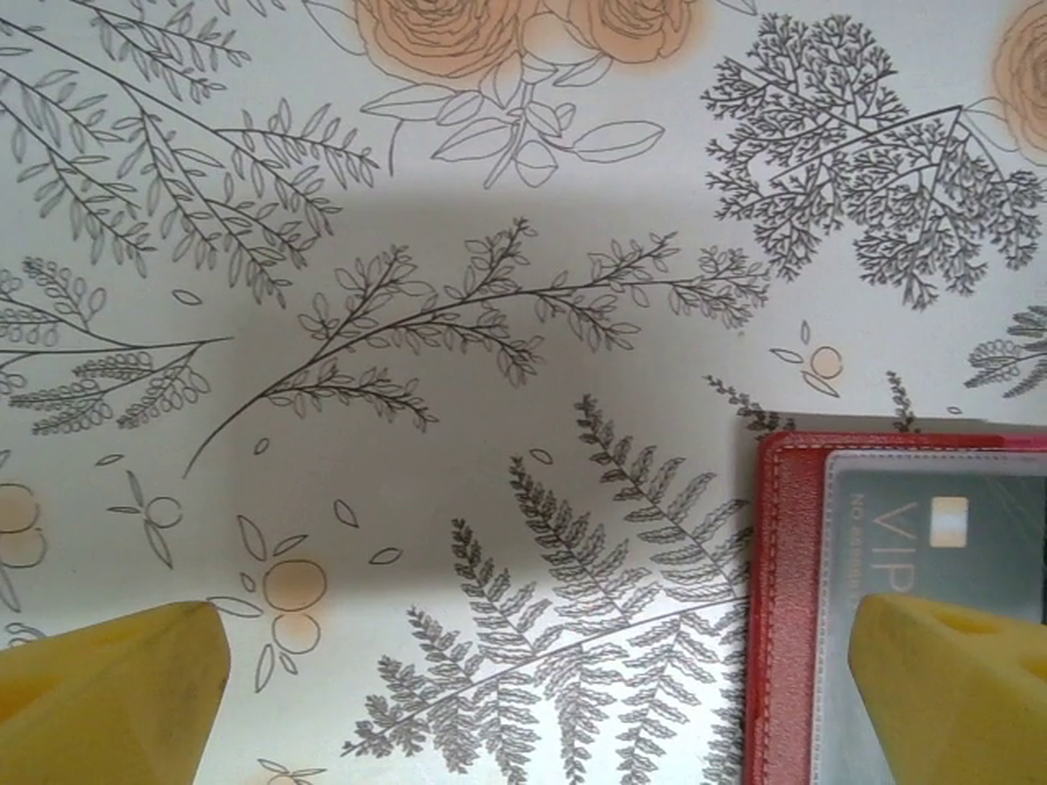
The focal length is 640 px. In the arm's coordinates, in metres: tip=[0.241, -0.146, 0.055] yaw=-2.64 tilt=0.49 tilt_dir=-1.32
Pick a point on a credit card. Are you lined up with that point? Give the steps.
Credit card: pixel (946, 527)
Going straight down, the gripper lands at: (513, 557)
Gap right in the image ≈ 0.095 m
Gap up in the image ≈ 0.004 m
Image right, in the arm's axes = (cos(yaw), sin(yaw)) = (cos(-2.64), sin(-2.64)) = (-0.877, -0.481)
Image up, in the arm's axes = (-sin(yaw), cos(yaw)) = (0.481, -0.877)
Move = gap right · image right + gap up · image up = 0.095 · (-0.877, -0.481) + 0.004 · (0.481, -0.877) = (-0.081, -0.049) m
Goal = tip + move = (0.241, -0.146) + (-0.081, -0.049) = (0.160, -0.195) m
Length of the move = √((-0.081)² + (-0.049)²) = 0.095 m
Lined up (within 0.02 m)? 0.095 ≥ 0.02, so no
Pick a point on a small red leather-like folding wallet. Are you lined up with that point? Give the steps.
Small red leather-like folding wallet: pixel (862, 514)
Going straight down, the gripper lands at: (513, 557)
Gap right in the image ≈ 0.076 m
Gap up in the image ≈ 0.007 m
Image right, in the arm's axes = (cos(yaw), sin(yaw)) = (cos(-2.64), sin(-2.64)) = (-0.877, -0.481)
Image up, in the arm's axes = (-sin(yaw), cos(yaw)) = (0.481, -0.877)
Move = gap right · image right + gap up · image up = 0.076 · (-0.877, -0.481) + 0.007 · (0.481, -0.877) = (-0.063, -0.043) m
Goal = tip + move = (0.241, -0.146) + (-0.063, -0.043) = (0.178, -0.189) m
Length of the move = √((-0.063)² + (-0.043)²) = 0.076 m
Lined up (within 0.02 m)? 0.076 ≥ 0.02, so no
